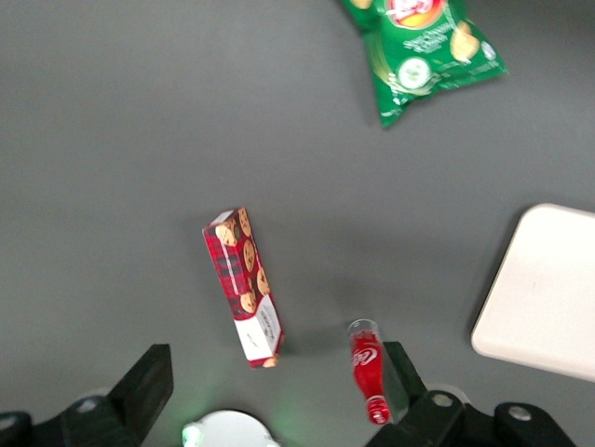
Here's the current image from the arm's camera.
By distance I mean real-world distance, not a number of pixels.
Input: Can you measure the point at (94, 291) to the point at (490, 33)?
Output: 73.1 cm
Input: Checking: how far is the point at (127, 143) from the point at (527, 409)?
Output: 58.5 cm
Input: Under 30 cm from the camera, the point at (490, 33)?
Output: Nope
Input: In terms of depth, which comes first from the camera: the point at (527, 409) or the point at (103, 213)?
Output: The point at (527, 409)
